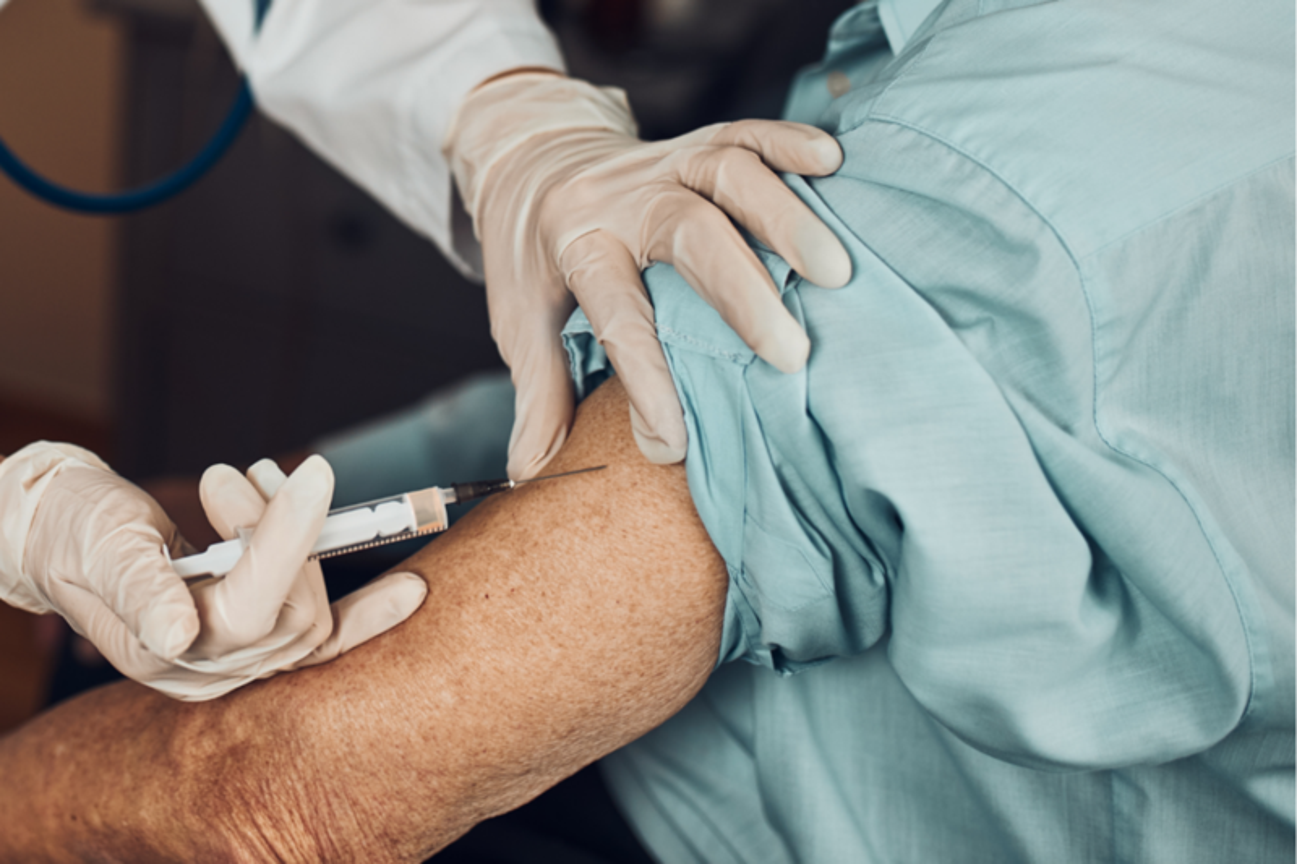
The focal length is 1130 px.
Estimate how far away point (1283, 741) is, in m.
0.33
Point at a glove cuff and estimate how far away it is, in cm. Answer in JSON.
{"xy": [524, 122], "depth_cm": 48.4}
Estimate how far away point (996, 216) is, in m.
0.31
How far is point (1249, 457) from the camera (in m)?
0.33
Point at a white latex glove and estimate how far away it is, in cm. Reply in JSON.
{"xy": [620, 226], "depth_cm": 40.1}
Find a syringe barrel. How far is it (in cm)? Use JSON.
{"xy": [381, 521], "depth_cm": 37.0}
